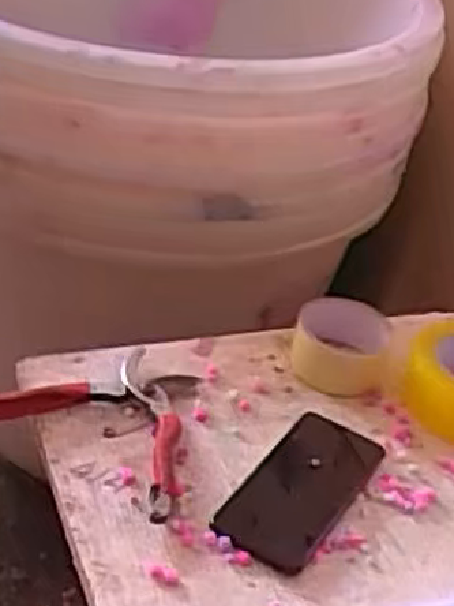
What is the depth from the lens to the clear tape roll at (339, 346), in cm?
87.8
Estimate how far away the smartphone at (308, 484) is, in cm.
75.5
